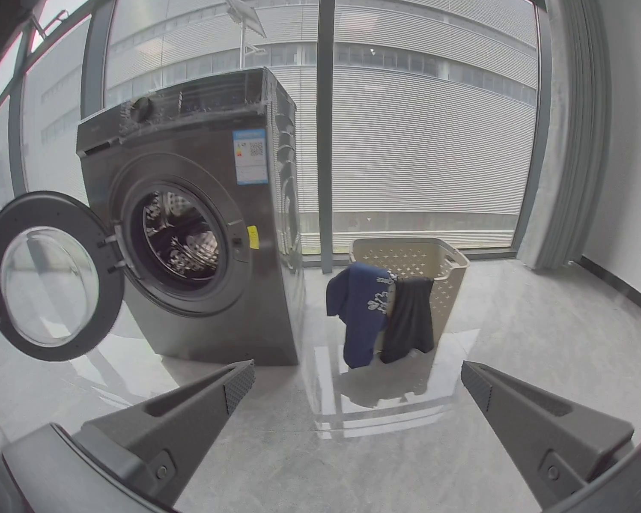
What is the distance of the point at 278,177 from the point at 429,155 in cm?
103.8

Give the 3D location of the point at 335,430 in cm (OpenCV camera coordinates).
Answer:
(2.8, 48.4, 52.4)

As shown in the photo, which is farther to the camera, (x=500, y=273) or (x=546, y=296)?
(x=500, y=273)

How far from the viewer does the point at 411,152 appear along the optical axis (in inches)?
44.34

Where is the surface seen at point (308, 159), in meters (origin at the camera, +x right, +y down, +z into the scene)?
(-0.070, -0.515, 1.131)

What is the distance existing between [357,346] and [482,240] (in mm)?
1373

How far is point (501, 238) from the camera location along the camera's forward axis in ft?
4.483

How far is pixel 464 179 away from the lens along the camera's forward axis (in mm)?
1182

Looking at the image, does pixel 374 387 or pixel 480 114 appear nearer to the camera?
pixel 374 387

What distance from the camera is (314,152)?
1.106 metres

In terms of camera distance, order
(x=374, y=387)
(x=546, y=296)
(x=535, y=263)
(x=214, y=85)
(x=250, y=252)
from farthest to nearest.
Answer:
(x=535, y=263)
(x=546, y=296)
(x=374, y=387)
(x=250, y=252)
(x=214, y=85)

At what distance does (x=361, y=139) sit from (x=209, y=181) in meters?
0.923

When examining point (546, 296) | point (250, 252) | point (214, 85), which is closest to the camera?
point (214, 85)

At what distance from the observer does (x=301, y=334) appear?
2.736 feet

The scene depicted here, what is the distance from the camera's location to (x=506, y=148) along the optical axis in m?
1.065

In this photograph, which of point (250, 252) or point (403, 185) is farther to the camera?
point (403, 185)

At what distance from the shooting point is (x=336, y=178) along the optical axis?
3.960 ft

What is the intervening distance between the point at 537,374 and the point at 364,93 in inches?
59.07

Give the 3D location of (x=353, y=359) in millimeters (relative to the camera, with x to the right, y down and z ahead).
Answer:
(95, 315, 641)

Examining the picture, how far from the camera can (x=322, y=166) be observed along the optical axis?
103.2 cm

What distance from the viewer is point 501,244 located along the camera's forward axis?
1.392 m

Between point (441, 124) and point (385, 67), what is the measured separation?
453 mm

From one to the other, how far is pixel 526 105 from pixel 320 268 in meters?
1.798
